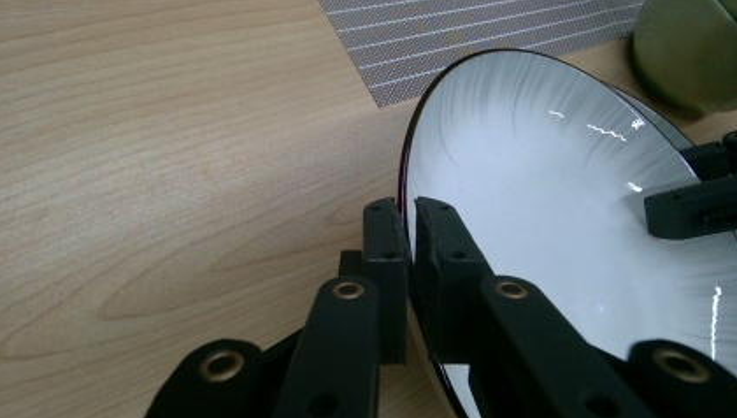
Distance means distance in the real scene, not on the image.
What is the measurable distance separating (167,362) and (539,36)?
0.934 feet

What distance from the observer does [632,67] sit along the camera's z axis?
0.278 m

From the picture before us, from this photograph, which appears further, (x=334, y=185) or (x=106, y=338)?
(x=334, y=185)

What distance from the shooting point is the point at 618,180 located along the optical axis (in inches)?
7.08

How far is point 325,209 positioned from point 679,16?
240 millimetres

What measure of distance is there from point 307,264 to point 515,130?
10.9 cm

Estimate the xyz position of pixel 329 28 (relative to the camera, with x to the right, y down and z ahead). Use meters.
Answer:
(-0.022, -0.098, 0.208)

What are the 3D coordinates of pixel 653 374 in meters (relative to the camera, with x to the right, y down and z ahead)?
(0.040, 0.024, 0.053)

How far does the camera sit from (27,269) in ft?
0.428

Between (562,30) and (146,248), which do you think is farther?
(562,30)

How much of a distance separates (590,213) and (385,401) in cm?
12.3

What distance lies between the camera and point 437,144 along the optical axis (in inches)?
5.85

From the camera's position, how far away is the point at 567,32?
270 millimetres

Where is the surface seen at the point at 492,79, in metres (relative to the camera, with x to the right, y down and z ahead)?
(0.053, -0.055, 0.161)

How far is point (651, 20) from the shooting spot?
24.5cm

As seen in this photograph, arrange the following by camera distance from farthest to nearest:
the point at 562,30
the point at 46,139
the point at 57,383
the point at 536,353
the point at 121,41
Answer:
the point at 562,30 > the point at 121,41 > the point at 46,139 > the point at 57,383 > the point at 536,353

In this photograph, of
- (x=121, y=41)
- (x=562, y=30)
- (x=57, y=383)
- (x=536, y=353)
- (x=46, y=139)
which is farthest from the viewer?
(x=562, y=30)

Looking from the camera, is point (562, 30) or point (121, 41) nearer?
point (121, 41)

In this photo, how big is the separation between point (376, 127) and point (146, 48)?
0.367 feet

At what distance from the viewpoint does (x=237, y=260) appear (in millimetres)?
152

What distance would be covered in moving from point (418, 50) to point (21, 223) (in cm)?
20.1

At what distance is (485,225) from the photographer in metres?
0.162

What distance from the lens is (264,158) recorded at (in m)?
0.170
